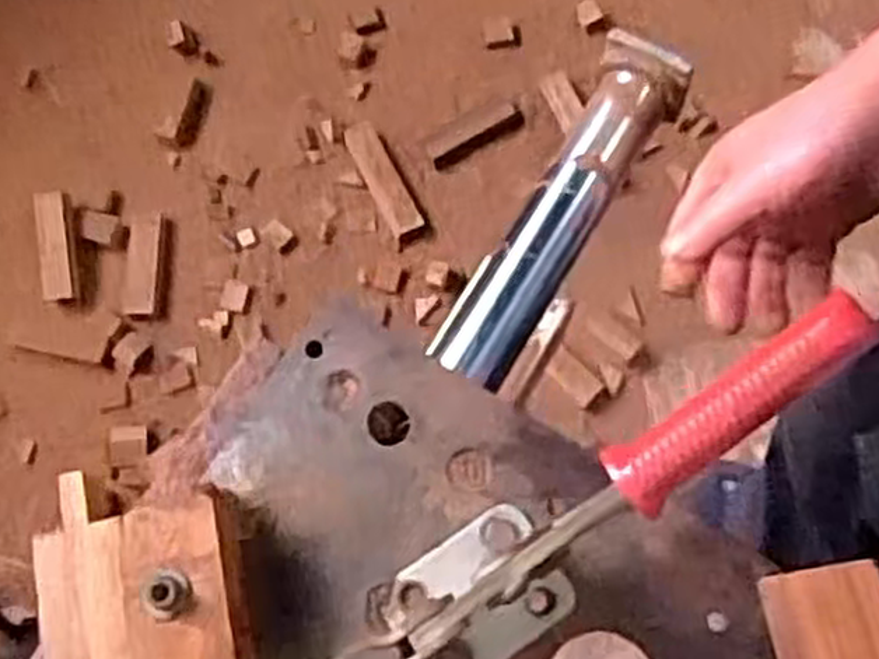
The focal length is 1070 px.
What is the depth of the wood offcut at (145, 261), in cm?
137.4
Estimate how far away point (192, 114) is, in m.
1.45
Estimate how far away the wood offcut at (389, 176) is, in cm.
139.1
